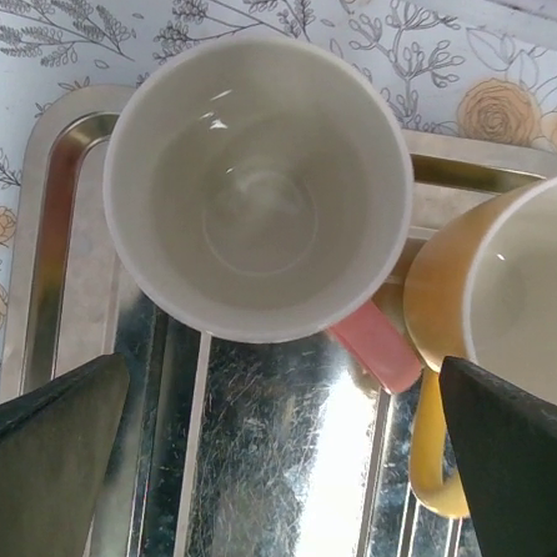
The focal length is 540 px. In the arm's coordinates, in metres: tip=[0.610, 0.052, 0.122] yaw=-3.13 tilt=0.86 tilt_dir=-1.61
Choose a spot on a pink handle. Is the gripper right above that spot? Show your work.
Pink handle: at (365, 332)
Going straight down, the gripper lands at: (269, 336)
Offset right in the image ≈ 0.026 m
Offset up in the image ≈ 0.009 m
Image right, in the arm's axes = (cos(yaw), sin(yaw)) = (cos(-3.13), sin(-3.13)) = (-1.000, -0.012)
Image up, in the arm's axes = (-sin(yaw), cos(yaw)) = (0.012, -1.000)
Move = offset right × image right + offset up × image up = 0.026 × (-1.000, -0.012) + 0.009 × (0.012, -1.000) = (-0.026, -0.009) m
Goal = tip + move = (0.610, 0.052) + (-0.026, -0.009) = (0.584, 0.043) m
Distance to move = √((-0.026)² + (-0.009)²) = 0.028 m
Lined up (within 0.02 m)? 0.028 ≥ 0.02, so no
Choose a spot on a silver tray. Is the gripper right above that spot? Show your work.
Silver tray: at (257, 498)
Going straight down, the gripper lands at: (269, 336)
Offset right in the image ≈ -0.005 m
Offset up in the image ≈ -0.076 m
Image right, in the arm's axes = (cos(yaw), sin(yaw)) = (cos(-3.13), sin(-3.13)) = (-1.000, -0.012)
Image up, in the arm's axes = (-sin(yaw), cos(yaw)) = (0.012, -1.000)
Move = offset right × image right + offset up × image up = -0.005 × (-1.000, -0.012) + (-0.076) × (0.012, -1.000) = (0.004, 0.076) m
Goal = tip + move = (0.610, 0.052) + (0.004, 0.076) = (0.614, 0.128) m
Distance to move = √(0.004² + 0.076²) = 0.076 m
Lined up (within 0.02 m)? 0.076 ≥ 0.02, so no
